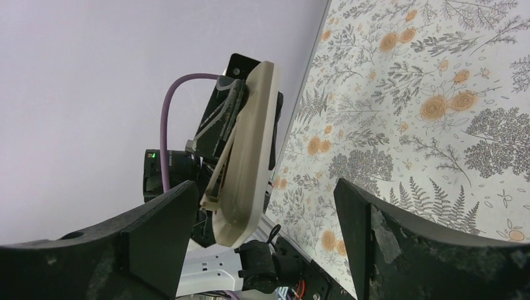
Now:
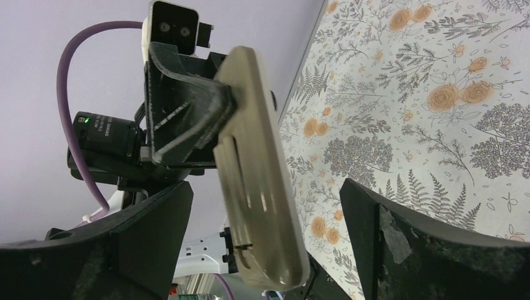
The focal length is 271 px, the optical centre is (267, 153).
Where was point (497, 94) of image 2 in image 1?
[481, 101]
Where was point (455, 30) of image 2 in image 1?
[438, 48]
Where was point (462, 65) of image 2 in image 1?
[447, 77]
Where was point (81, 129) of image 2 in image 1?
moved
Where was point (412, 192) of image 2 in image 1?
[414, 198]
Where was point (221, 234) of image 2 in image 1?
[236, 250]
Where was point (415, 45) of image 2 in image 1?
[404, 63]
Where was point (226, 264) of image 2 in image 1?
[241, 280]
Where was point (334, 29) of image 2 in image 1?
[329, 54]
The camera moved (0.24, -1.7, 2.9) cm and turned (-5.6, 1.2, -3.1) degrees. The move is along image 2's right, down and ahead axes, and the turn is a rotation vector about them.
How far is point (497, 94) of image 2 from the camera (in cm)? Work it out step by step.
Match in image 1: (481, 101)
Lens distortion: small
Corrected for the turn = (481, 101) rotated by (5.6, -1.2, 3.1) degrees = (480, 86)
Parallax in x = 480 − 497 = -17 px
Pixels from centre = 480 − 267 = 213 px
Depth = (focal length × move right − pixels from centre × move ahead) ÷ parallax = (271 × 0.24 − 213 × 2.9) ÷ (-17) = (65.04 − 617.7) ÷ (-17) = -552.66 ÷ (-17) = 32.5 cm
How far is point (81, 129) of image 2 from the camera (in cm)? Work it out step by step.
Match in image 1: it moved, so can't triangulate
Estimated depth ≈ 24.3 cm
